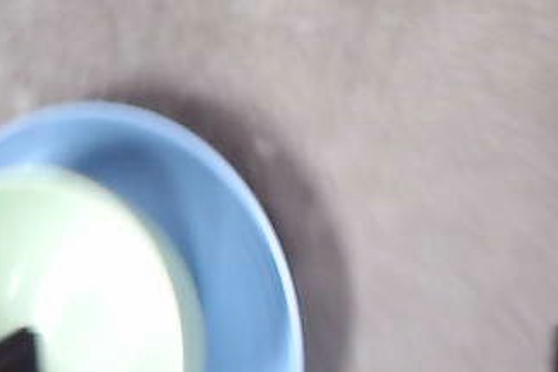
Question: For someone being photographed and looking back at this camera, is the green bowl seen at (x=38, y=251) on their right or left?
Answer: right

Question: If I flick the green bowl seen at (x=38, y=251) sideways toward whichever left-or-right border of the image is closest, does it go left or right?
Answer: left

